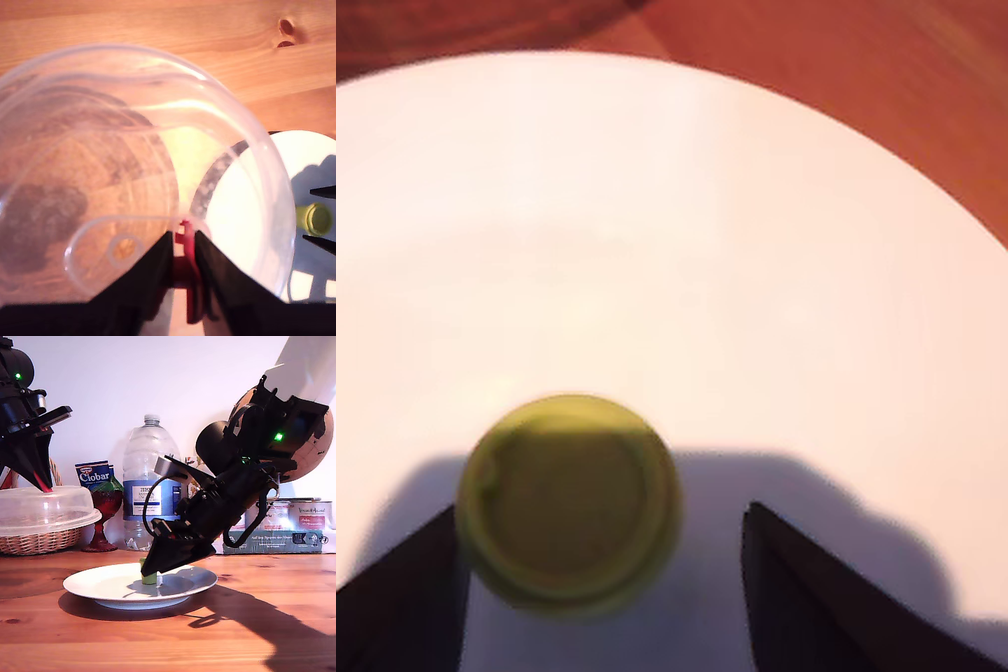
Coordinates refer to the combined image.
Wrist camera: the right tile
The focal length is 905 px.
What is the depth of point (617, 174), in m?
0.177
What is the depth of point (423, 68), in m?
0.184
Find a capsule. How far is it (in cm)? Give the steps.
Location: (570, 504)
Edge pixels: (456, 505), (681, 505)
Size in pixels = 681 - 456 = 225 px
Physical size: about 3.0 cm
Depth = focal length * physical size / size in pixels = 905 * 3.0 / 225 = 12.1 cm
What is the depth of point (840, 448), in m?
0.151
